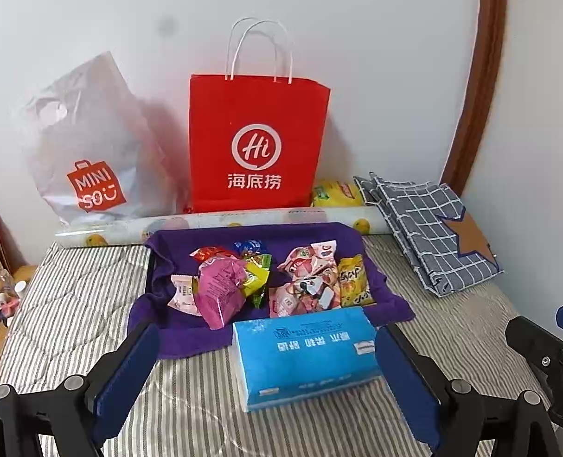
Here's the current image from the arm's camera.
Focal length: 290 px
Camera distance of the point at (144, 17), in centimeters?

37.0 centimeters.

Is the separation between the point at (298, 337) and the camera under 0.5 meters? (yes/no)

Yes.

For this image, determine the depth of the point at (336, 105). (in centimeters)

56.9 centimeters.

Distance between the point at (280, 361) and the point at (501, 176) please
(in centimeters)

69.7 centimeters.

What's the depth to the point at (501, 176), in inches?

22.2 inches.

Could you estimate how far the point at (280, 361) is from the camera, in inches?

9.9 inches.

